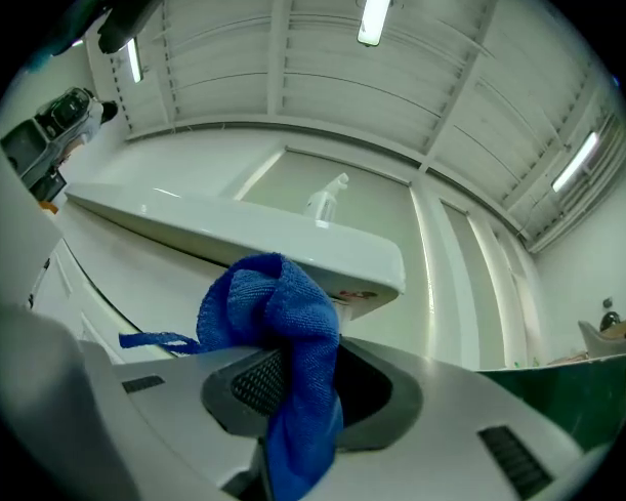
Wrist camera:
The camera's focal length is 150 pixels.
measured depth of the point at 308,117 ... 165.4 centimeters
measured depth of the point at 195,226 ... 11.0 centimeters
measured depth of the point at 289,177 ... 137.8 centimeters
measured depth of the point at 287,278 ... 7.8 centimeters
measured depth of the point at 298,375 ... 7.7 centimeters
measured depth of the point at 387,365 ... 5.6 centimeters
